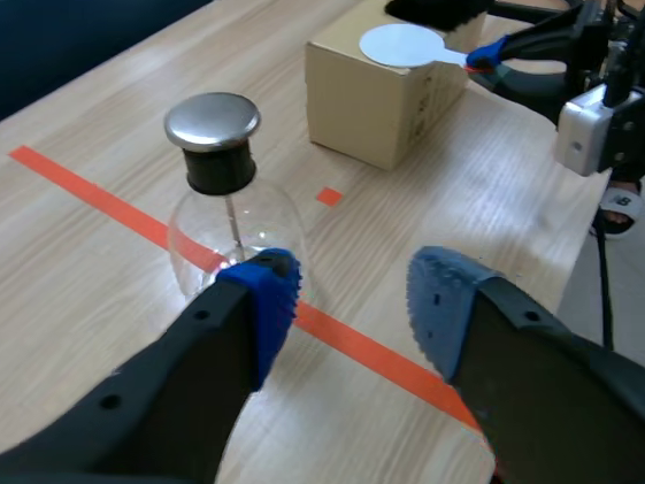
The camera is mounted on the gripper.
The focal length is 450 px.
Between the flask at (228,210) and point (442,23), the object deeper in the scene is point (442,23).
Point (271,446) has a depth from the camera of 0.274 meters.
Measured point to point, point (369,390) and the flask at (228,210) are 0.148 meters apart.
Point (575,83) lies at roughly 0.308 meters from the camera.
